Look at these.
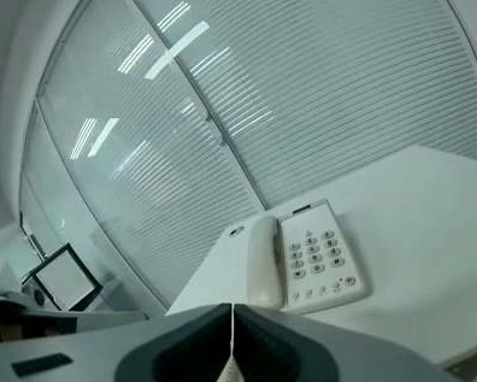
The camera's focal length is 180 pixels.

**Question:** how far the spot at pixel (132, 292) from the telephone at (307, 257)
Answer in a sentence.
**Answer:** I'd say 165.0 cm.

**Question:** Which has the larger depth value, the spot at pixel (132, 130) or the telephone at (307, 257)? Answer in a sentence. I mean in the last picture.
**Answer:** It's the spot at pixel (132, 130).

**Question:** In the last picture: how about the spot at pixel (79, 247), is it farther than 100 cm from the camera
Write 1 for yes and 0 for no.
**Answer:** 1

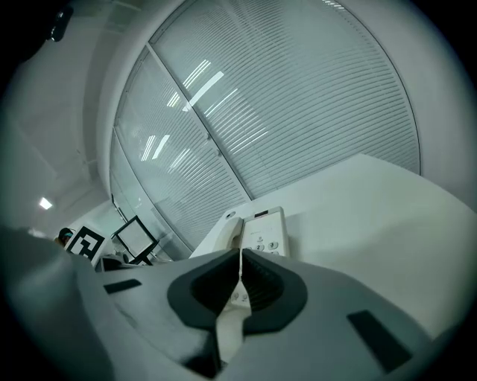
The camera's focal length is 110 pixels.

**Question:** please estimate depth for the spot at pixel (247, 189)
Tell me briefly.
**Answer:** 64.4 cm or so.

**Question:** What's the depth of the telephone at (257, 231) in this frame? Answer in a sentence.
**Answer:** It's 24.5 cm away.

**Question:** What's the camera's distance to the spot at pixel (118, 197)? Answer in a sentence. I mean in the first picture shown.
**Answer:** That's 95.1 cm.

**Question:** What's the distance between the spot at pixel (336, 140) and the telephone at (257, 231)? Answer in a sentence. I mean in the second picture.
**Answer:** That's roughly 52.6 cm.

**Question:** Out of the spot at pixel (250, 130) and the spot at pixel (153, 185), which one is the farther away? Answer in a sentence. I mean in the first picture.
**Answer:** I'd go with the spot at pixel (153, 185).

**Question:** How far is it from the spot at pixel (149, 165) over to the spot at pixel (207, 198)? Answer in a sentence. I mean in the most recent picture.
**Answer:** That's roughly 68.9 cm.

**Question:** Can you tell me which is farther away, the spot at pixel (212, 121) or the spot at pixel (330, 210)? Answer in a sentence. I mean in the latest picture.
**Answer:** I'd go with the spot at pixel (212, 121).

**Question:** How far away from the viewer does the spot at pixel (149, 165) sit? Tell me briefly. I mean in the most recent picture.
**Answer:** Roughly 87.8 cm.

